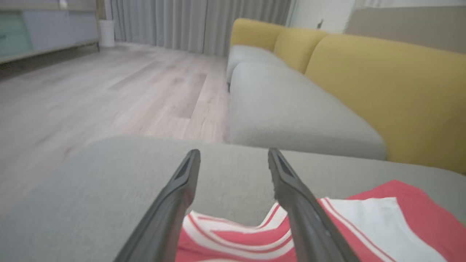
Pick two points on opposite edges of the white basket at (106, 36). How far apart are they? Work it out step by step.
True span ≈ 36.3 cm
Opposite edges: (106, 20), (107, 46)
Span in the image = √((107 − 106)² + (46 − 20)²) = 26 px
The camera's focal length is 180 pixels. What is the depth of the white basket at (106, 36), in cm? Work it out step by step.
Depth = focal length × true span ÷ span in the image = 180 × 36.3 ÷ 26 = 251.3 cm
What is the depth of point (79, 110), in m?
1.098
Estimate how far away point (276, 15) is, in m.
3.137
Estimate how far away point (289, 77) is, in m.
1.149
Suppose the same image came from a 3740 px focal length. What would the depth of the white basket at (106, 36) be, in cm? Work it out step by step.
Depth = focal length × true span ÷ span in the image = 3740 × 36.3 ÷ 26 = 5221.6 cm
